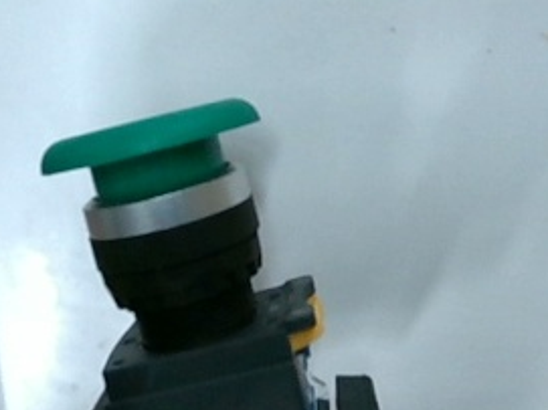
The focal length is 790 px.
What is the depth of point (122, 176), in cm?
13.5
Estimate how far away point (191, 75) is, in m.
0.230
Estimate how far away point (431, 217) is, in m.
0.238
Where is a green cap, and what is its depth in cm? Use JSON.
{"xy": [170, 152], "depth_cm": 13.7}
